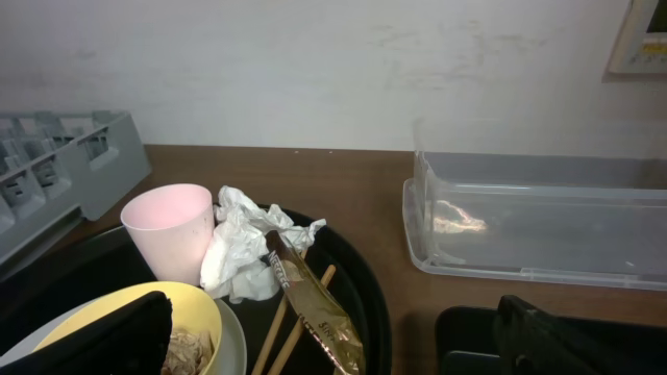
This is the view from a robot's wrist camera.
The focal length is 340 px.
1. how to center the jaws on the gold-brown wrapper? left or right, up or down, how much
Correction is 0.2 inches left and 5.2 inches down.
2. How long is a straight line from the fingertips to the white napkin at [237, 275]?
It's 9.4 inches.
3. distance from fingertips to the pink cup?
Around 11.4 inches to the pink cup.
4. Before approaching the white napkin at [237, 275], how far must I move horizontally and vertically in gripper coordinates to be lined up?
You'd move 3.5 inches left and 5.3 inches down.
